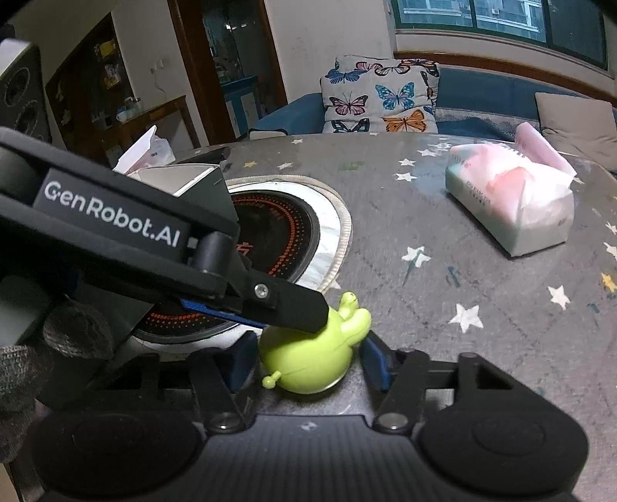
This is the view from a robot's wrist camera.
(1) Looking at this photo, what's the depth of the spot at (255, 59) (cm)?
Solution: 312.7
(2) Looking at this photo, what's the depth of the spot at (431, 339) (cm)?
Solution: 16.7
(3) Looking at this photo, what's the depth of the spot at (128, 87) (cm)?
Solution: 217.3
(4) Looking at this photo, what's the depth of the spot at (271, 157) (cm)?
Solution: 45.9
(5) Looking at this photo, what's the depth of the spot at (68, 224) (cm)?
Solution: 4.4
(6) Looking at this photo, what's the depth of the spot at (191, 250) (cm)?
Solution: 6.7
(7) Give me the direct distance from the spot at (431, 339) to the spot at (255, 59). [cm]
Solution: 421.1
